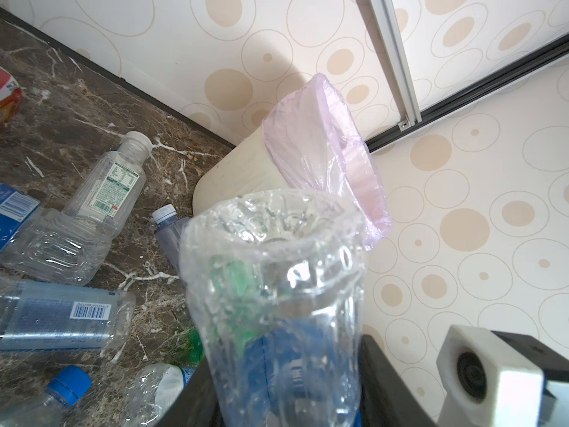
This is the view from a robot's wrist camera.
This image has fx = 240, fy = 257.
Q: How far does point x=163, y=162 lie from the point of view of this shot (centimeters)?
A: roughly 45.1 cm
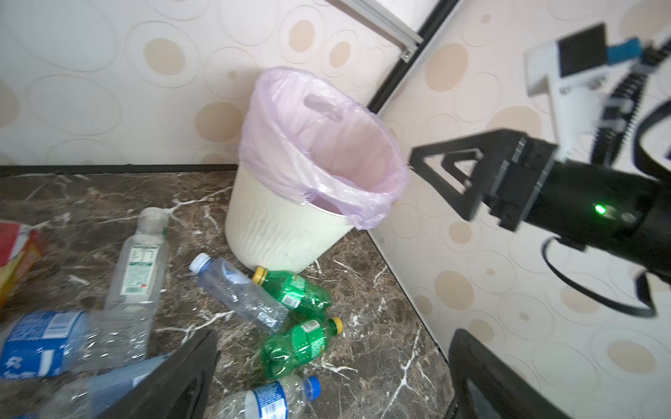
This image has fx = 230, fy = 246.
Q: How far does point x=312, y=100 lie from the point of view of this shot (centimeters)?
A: roughly 46.5 cm
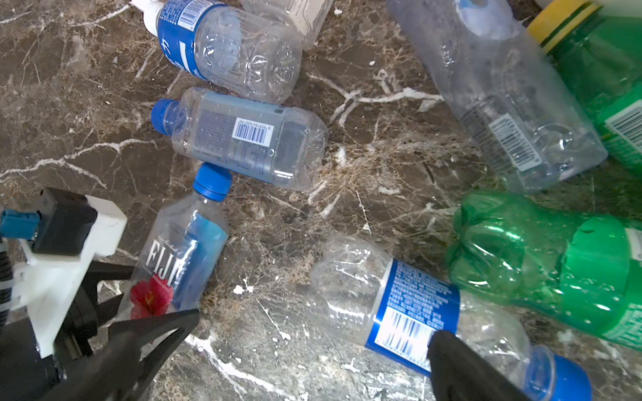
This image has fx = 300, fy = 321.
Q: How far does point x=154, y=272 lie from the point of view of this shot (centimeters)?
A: roughly 23.7 cm
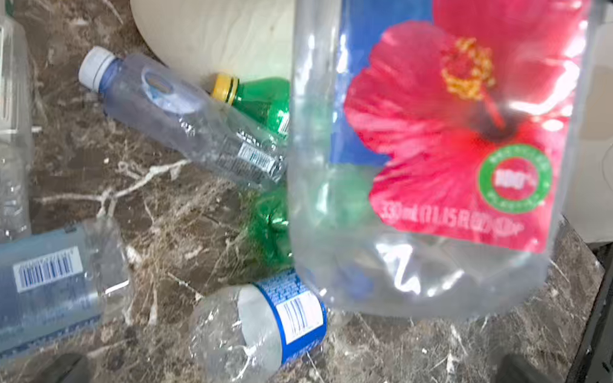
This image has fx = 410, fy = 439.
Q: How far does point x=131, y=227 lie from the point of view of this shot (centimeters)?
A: roughly 31.7 cm
